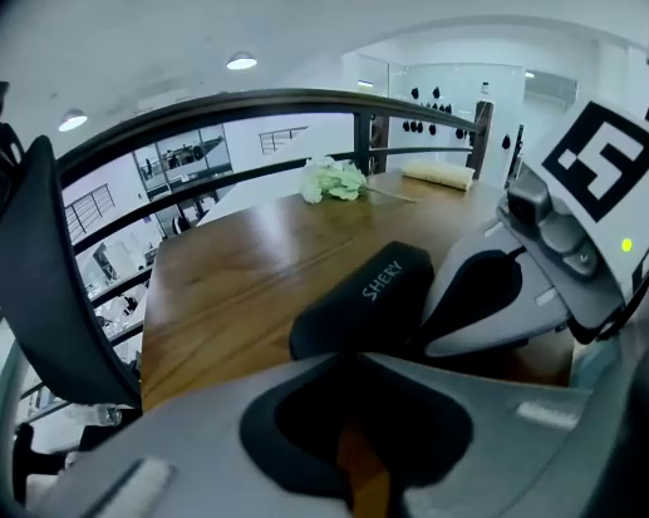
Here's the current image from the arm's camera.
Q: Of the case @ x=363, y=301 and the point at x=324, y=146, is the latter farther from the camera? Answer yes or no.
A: yes
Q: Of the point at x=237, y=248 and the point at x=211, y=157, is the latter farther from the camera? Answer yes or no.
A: yes
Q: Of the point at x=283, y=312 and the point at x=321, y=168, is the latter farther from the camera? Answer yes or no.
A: yes
